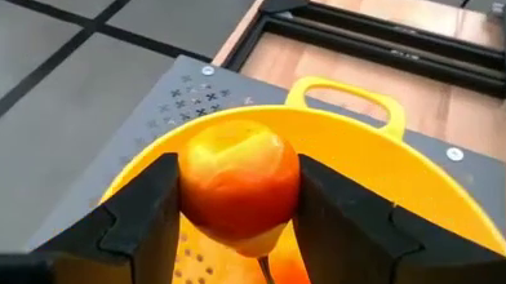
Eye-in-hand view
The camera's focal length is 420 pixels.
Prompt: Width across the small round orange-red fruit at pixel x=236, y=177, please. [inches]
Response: Approx. 1.1in.

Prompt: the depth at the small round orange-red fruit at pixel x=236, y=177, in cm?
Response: Approx. 8.6cm.

